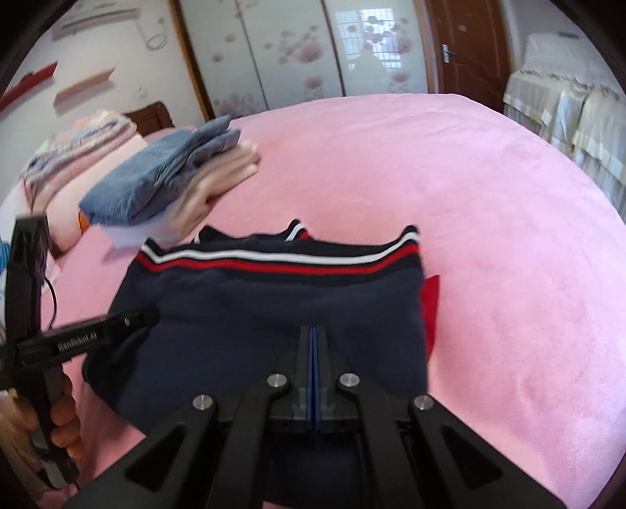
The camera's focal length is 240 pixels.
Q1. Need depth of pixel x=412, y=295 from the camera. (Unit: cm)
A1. Somewhere near 12.5cm.

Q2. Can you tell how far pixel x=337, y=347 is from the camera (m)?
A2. Maybe 0.122m.

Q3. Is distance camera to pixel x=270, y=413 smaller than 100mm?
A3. yes

